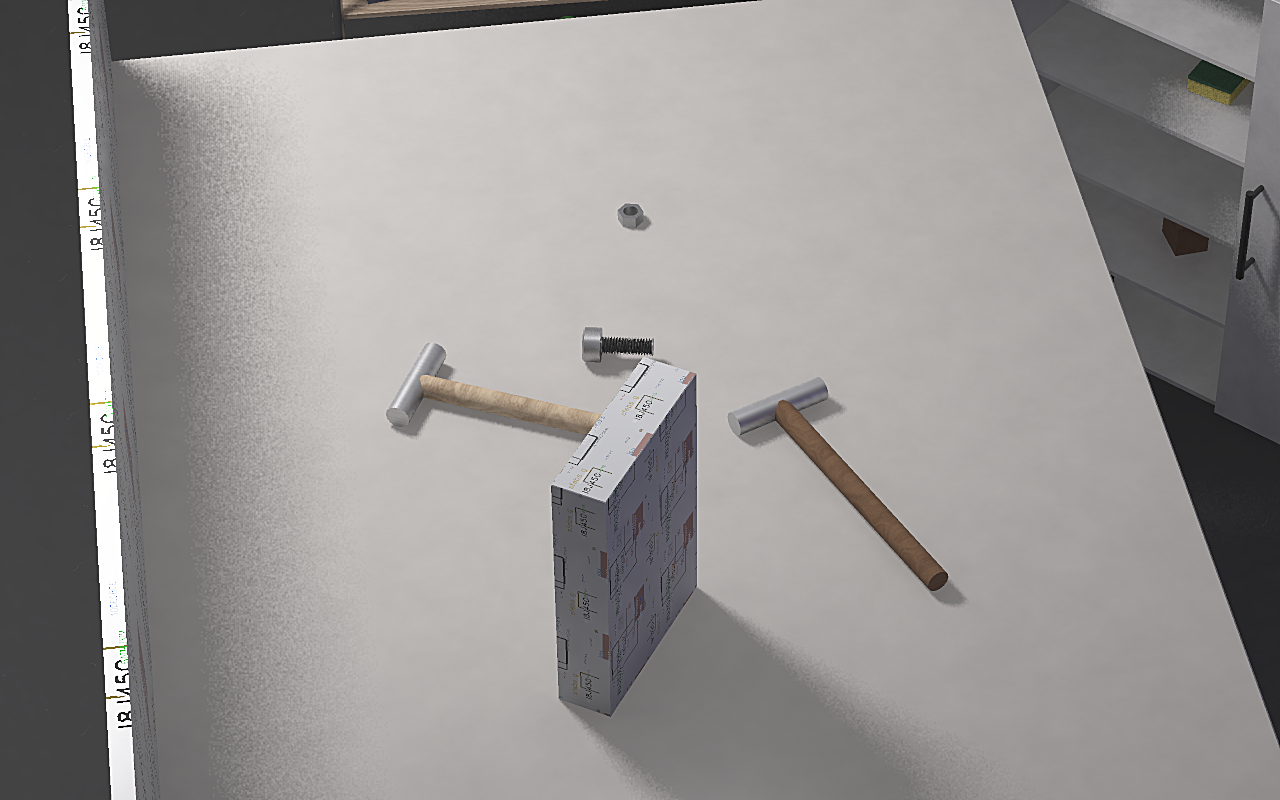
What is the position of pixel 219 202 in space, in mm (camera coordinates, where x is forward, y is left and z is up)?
(4381, 480, 225)

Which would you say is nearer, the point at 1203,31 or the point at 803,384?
the point at 803,384

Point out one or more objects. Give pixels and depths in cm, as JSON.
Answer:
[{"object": "bolt", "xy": [611, 345], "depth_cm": 415.7}, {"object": "nut", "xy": [630, 215], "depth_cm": 435.6}]

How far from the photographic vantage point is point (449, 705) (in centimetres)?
379.8

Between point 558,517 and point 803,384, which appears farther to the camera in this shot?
point 803,384

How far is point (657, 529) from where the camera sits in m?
3.75

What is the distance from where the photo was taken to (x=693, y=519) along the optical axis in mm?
3842

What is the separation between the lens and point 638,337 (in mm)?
4201

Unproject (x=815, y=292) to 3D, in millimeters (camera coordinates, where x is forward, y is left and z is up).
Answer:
(4254, -194, 119)

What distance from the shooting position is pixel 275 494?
13.202 feet

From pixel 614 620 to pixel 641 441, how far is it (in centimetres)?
18.6

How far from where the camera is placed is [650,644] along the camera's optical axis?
3.83m

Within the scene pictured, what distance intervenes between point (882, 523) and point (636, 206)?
0.58m

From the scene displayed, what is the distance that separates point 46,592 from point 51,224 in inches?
29.87

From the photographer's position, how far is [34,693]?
4901 mm

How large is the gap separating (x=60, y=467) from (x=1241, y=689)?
6.505 feet

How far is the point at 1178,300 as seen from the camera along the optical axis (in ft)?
17.12
